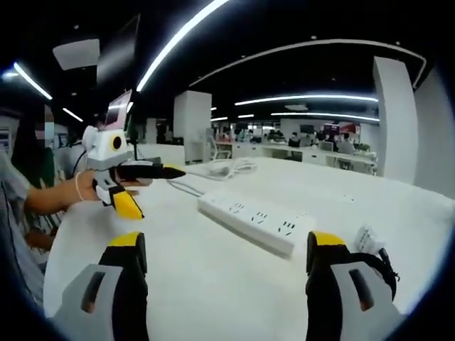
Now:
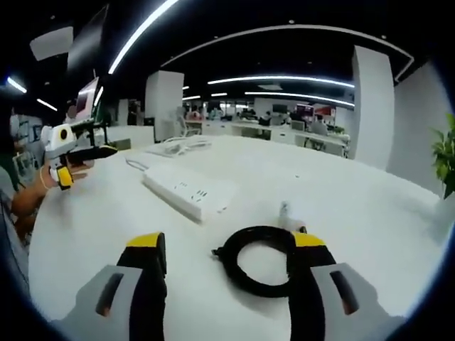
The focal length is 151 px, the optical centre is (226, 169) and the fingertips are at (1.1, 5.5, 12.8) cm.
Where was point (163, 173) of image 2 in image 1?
[225, 200]
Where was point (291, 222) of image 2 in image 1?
[375, 246]
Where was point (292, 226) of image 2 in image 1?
[375, 250]
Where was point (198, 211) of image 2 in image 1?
[289, 246]
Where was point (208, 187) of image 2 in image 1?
[292, 218]
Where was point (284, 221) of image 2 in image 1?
[369, 246]
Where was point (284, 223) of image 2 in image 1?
[369, 248]
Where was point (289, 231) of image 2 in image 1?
[374, 255]
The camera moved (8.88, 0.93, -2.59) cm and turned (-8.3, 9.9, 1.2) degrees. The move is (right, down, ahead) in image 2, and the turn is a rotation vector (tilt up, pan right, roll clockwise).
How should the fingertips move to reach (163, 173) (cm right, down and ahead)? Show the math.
Match in image 1: (225, 200)
Lens distortion: too large to triangulate
Estimated depth ≈ 29.4 cm
Right of the camera ≈ -13.0 cm
Down from the camera ≈ 0.8 cm
From the fingertips = (right, down, depth) − fingertips = (-13.0, 0.8, 29.4) − (1.1, 5.5, 12.8) = (-14.1, -4.7, 16.6) cm
Would closing now pinch that exact spot? no
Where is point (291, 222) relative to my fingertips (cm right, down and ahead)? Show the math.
Match in image 1: (375, 246)
Lens distortion: too large to triangulate
Estimated depth ≈ 16.7 cm
Right of the camera ≈ 8.1 cm
Down from the camera ≈ 6.5 cm
From the fingertips = (right, down, depth) − fingertips = (8.1, 6.5, 16.7) − (1.1, 5.5, 12.8) = (7.0, 1.0, 3.9) cm
Would closing now pinch that exact spot? no
